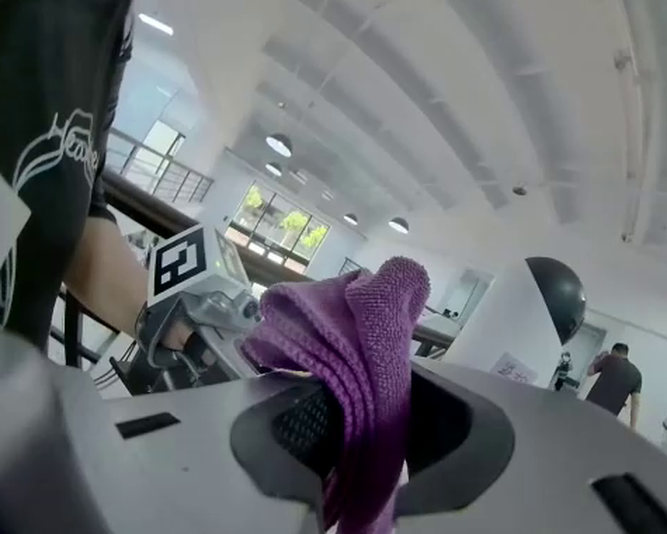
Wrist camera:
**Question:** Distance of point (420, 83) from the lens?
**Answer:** 8.3 feet

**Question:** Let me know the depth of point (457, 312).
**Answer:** 18.8 feet

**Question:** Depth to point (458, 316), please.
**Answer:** 18.6 feet

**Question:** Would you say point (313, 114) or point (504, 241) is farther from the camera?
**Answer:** point (313, 114)

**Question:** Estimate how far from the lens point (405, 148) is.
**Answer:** 14.0 feet

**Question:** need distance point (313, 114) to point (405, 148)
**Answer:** 8.0 feet

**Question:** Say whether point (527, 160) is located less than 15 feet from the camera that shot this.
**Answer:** yep

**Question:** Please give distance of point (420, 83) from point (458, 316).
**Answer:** 20.1 feet

